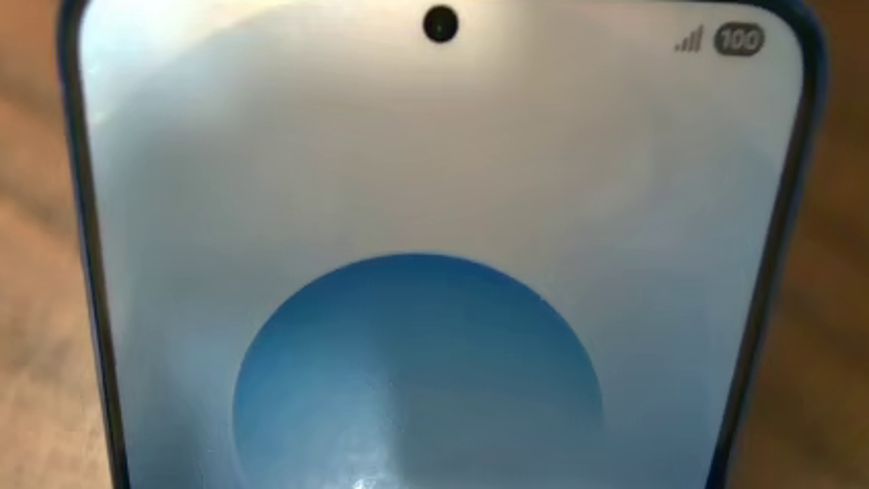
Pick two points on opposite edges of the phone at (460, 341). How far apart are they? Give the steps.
True size ~ 7.5 cm
Edge pixels: (95, 341), (757, 341)
Size in the image = 757 - 95 = 662 px
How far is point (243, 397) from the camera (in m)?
0.08
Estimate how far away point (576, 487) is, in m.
0.08
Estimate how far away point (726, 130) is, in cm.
6.7
